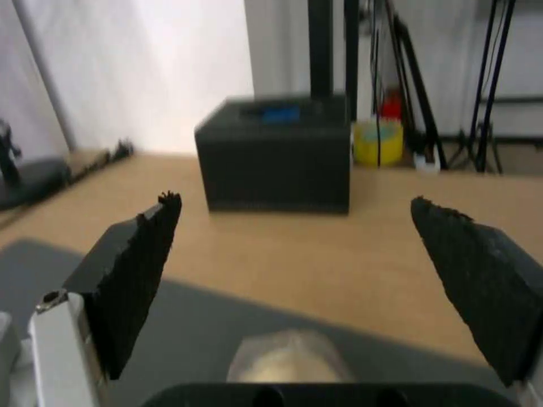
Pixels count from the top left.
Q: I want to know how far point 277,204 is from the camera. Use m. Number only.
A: 0.367
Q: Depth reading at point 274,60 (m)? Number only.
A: 0.542
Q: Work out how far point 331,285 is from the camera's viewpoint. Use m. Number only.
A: 0.288
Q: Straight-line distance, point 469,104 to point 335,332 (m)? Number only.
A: 2.642
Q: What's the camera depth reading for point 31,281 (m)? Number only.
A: 0.348
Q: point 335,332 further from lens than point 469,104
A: no
